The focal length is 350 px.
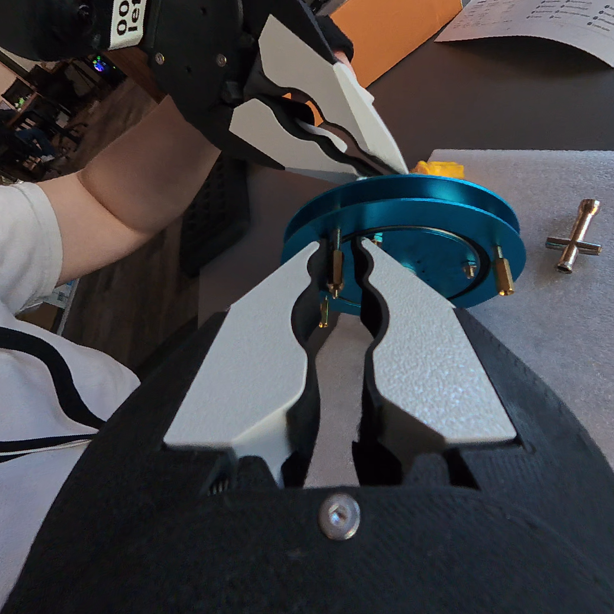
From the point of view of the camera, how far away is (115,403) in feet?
1.181

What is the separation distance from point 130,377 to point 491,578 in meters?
0.412

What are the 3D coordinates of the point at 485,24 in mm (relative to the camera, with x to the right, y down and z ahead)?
(175, -276, 294)

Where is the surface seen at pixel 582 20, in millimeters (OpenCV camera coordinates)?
(214, -222, 223)

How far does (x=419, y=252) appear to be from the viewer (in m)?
0.149

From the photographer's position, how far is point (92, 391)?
35.2cm

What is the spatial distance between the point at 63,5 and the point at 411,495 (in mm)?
197

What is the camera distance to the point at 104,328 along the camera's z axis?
2214 millimetres

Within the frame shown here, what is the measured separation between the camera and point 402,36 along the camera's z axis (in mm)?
348

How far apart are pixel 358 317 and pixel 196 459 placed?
19.7 centimetres

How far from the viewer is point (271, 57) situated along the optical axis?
170 mm

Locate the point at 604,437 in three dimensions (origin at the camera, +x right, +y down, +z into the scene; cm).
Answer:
(13.4, 5.7, 14.8)

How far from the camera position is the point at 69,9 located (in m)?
0.138

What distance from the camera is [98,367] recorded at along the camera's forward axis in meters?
0.377

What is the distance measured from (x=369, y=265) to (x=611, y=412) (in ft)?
0.450

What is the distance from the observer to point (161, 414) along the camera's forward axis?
0.246 ft
